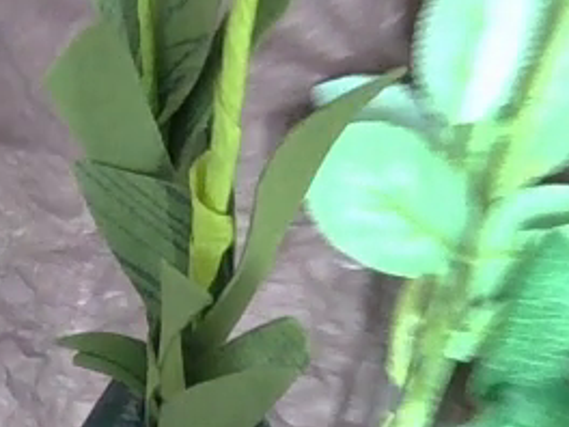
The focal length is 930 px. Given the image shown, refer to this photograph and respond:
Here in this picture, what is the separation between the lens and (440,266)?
0.697ft

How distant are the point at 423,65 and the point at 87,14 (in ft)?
0.239

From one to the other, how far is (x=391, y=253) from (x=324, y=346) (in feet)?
0.128

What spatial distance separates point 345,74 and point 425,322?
60mm

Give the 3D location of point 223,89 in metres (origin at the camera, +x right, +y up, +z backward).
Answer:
(-0.007, 0.014, -0.109)

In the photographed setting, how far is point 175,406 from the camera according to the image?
101 millimetres

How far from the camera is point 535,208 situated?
0.693 ft

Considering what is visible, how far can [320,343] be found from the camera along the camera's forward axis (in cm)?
23.9

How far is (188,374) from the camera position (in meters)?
0.106

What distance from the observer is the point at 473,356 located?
22.4 cm

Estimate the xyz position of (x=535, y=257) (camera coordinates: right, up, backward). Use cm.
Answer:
(5.5, -1.0, -21.2)

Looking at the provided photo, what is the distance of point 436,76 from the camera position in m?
0.203

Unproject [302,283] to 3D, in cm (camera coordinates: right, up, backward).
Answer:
(0.4, -1.8, -23.3)

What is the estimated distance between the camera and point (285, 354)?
10.9 cm

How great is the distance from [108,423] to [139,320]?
0.118m

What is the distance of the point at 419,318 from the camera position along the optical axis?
0.220 m
